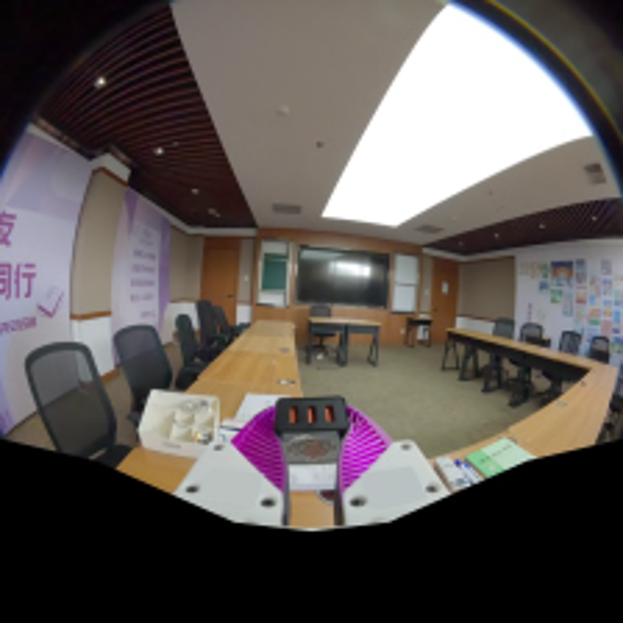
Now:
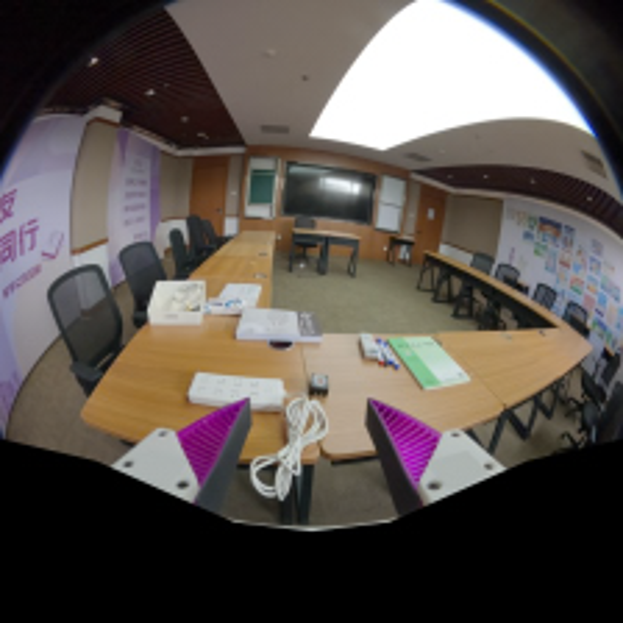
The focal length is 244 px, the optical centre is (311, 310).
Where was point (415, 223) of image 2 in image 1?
[431, 300]
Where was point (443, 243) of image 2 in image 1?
[459, 316]
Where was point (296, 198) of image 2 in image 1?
[309, 284]
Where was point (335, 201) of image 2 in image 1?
[349, 286]
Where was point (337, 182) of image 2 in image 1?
[351, 265]
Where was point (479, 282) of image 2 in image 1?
[509, 350]
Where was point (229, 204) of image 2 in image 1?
[241, 290]
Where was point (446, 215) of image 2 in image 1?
[460, 286]
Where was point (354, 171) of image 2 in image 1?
[367, 252]
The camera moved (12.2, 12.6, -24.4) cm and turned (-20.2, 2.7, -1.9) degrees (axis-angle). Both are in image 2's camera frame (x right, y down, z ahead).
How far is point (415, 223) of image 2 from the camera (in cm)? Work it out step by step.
Same point in image 1: (431, 300)
Lens distortion: too large to triangulate
Depth ≈ 610.8 cm
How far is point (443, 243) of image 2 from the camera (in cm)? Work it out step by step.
Same point in image 1: (459, 316)
Lens distortion: too large to triangulate
Depth ≈ 645.4 cm
